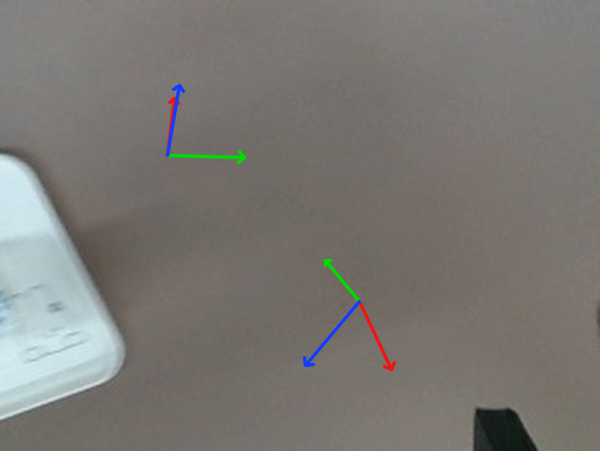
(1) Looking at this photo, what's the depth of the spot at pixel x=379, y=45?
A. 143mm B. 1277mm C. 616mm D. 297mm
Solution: C.
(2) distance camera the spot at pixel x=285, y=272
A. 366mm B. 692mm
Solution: B.
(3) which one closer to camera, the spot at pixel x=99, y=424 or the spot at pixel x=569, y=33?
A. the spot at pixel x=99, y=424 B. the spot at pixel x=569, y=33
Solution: B.
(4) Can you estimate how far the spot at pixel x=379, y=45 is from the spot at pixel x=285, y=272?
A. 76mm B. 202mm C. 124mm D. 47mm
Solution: B.
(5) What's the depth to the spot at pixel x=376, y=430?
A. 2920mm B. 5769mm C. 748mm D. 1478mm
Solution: C.
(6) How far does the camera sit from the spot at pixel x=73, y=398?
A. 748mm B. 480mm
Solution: A.
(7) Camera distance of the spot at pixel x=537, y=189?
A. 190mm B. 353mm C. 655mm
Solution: C.
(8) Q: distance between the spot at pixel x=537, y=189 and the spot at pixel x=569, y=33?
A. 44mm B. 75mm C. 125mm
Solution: C.
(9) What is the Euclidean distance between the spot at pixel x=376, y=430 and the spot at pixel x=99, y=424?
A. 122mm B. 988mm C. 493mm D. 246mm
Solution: D.
